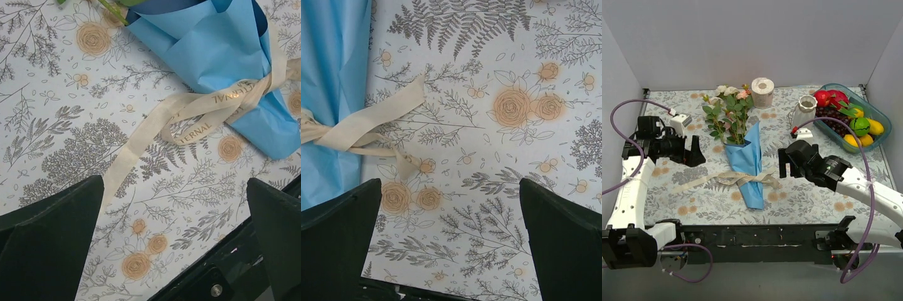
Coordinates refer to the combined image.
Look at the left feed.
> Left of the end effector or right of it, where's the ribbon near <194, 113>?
right
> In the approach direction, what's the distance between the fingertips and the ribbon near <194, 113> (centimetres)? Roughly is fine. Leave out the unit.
17
